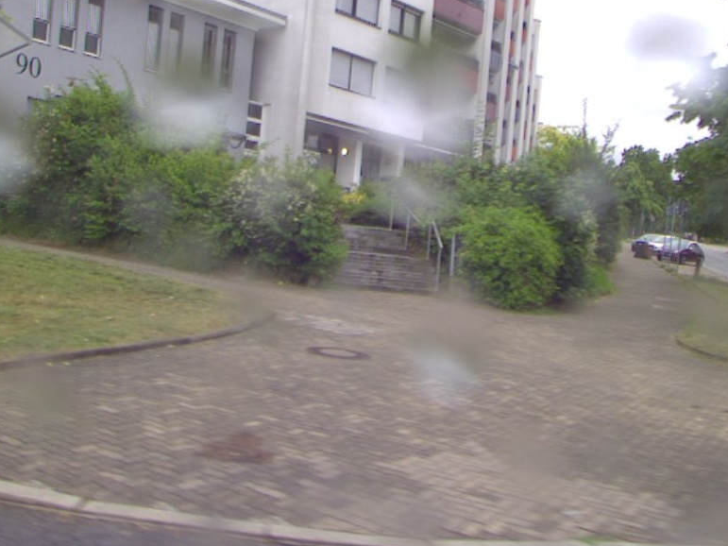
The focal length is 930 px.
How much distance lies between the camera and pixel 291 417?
783cm

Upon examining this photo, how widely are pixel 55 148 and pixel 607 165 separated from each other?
941 inches

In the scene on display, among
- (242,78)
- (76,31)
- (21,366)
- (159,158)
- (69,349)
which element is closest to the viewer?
(21,366)

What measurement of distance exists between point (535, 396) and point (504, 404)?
74 centimetres

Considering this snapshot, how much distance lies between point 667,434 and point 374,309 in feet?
27.9

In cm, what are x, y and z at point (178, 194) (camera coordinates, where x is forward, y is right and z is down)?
(2088, -416, -169)

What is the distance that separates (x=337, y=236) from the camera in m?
19.2

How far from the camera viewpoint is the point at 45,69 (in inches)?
1091

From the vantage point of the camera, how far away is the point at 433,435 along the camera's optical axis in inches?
308

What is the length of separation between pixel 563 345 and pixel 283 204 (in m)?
6.73

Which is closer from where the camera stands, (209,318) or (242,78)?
(209,318)

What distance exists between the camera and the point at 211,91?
107 ft

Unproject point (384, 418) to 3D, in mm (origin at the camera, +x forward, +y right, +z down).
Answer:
(8132, 176, 1224)

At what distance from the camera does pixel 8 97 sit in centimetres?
2689

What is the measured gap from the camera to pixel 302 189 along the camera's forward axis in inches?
755

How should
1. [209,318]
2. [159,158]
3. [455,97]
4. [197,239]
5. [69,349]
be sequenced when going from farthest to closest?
1. [455,97]
2. [159,158]
3. [197,239]
4. [209,318]
5. [69,349]

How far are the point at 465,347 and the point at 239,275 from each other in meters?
7.63

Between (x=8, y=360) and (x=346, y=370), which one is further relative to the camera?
(x=346, y=370)

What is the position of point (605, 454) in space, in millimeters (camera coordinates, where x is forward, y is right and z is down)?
(7818, 2028, 1465)

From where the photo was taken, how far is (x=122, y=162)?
21899 mm

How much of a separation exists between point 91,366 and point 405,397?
10.0 feet

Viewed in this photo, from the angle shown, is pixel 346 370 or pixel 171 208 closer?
pixel 346 370

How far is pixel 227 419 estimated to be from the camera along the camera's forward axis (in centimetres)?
738
